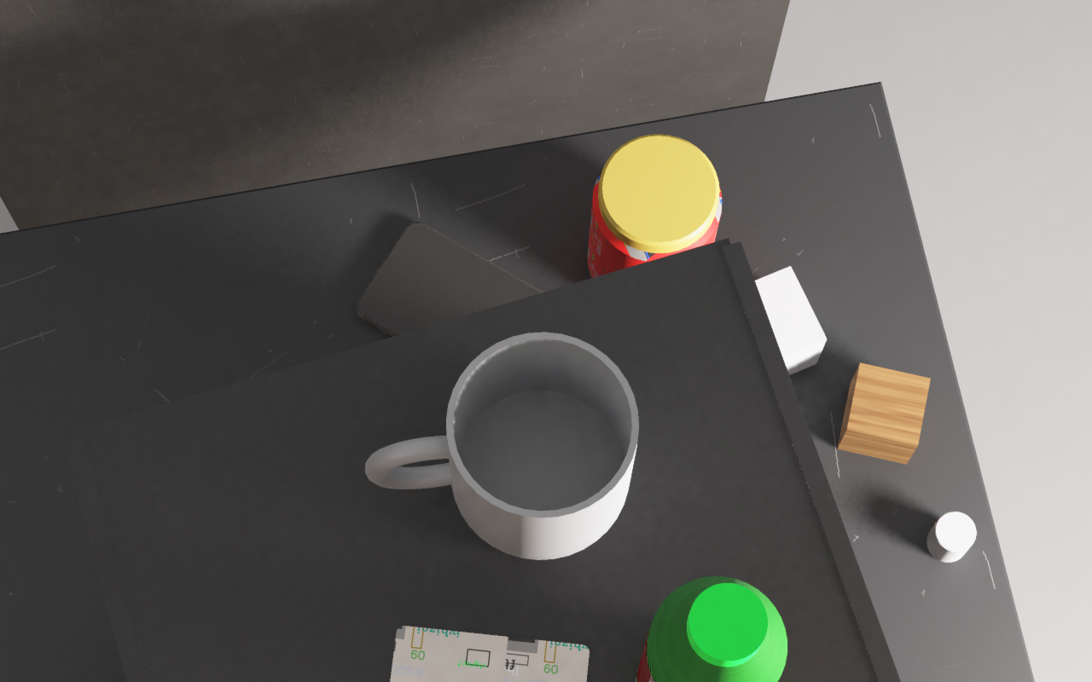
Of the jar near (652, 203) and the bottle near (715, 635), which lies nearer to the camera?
bottle
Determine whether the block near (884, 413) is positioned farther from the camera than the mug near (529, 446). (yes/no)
yes
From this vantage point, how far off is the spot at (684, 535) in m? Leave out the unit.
1.06
